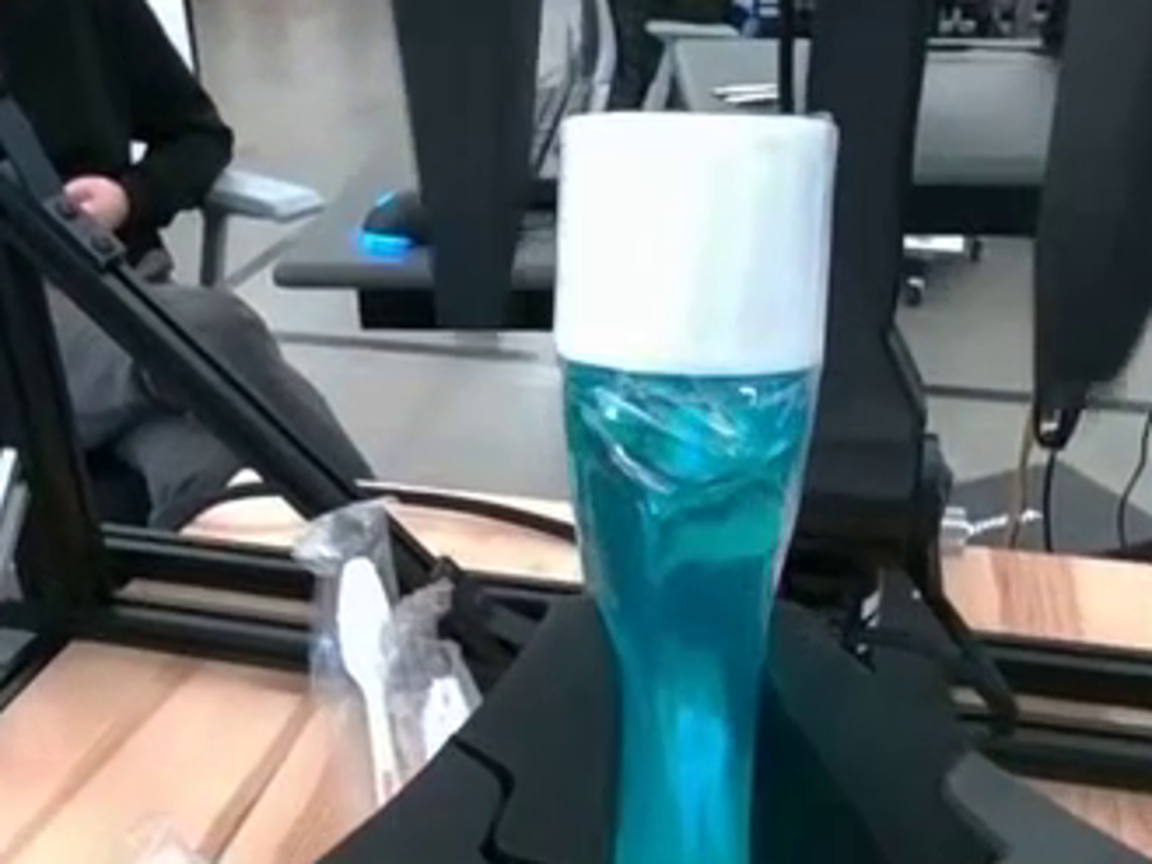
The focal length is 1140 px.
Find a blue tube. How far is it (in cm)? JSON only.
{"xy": [688, 445], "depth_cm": 8.8}
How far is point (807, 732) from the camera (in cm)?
7.8
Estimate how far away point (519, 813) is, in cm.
6.5
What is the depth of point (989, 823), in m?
0.06
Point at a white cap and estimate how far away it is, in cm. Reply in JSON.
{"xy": [695, 190], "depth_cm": 8.4}
